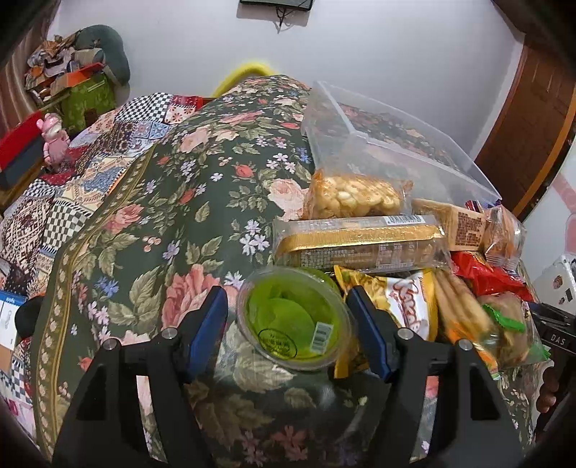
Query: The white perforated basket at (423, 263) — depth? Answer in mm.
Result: Not in this picture.
Query: the depth at the point at (305, 281)? Answer in mm.
Result: About 97 mm.
Query: Does the camera see the point at (312, 113) from a shorter distance than the point at (304, 415)?
Result: No.
Query: What's the range from the camera to the gold cracker pack at (359, 241)? Answer in mm.
Result: About 127 mm.
